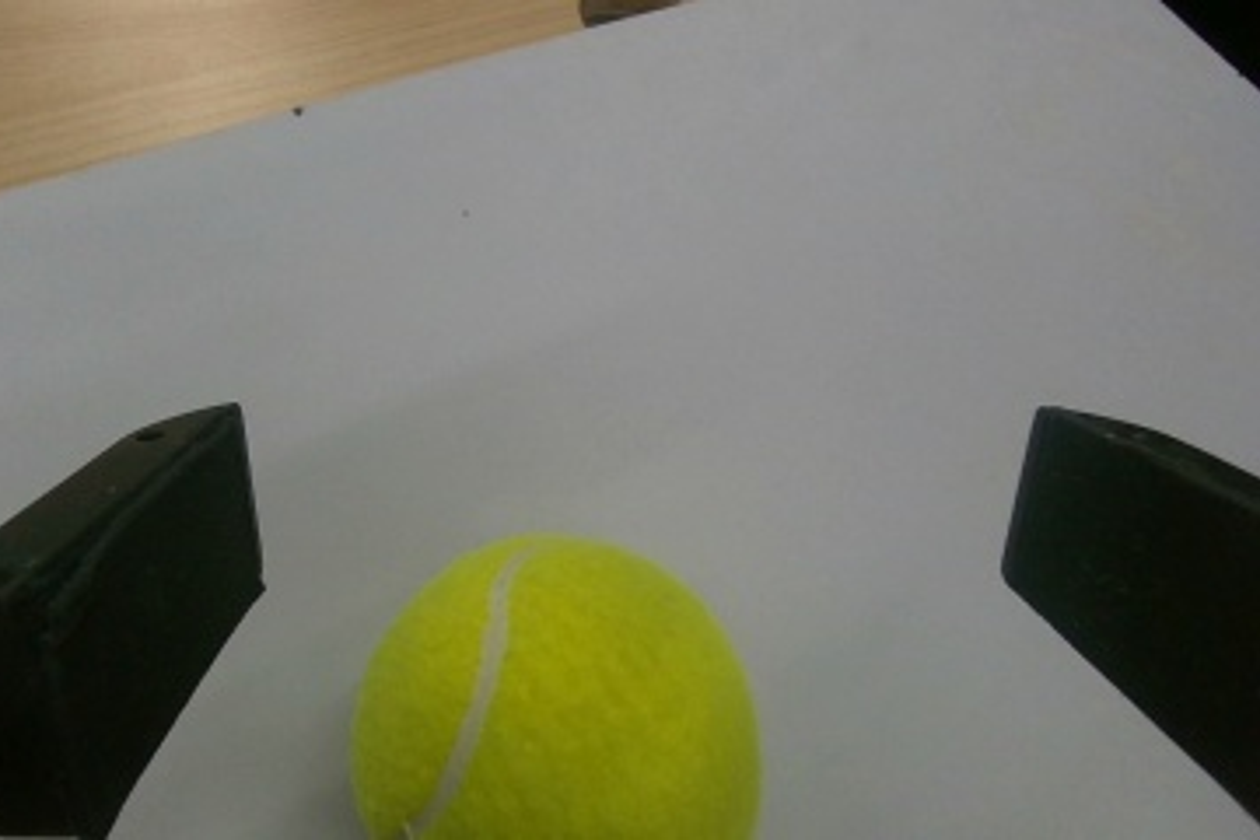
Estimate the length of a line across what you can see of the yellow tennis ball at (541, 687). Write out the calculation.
Physical size ~ 5.9 cm
Edge pixels: (362, 687), (747, 687)
Apparent size = 747 - 362 = 385 px
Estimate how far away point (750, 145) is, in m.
0.25
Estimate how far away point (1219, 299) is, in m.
0.27
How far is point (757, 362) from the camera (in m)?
0.21
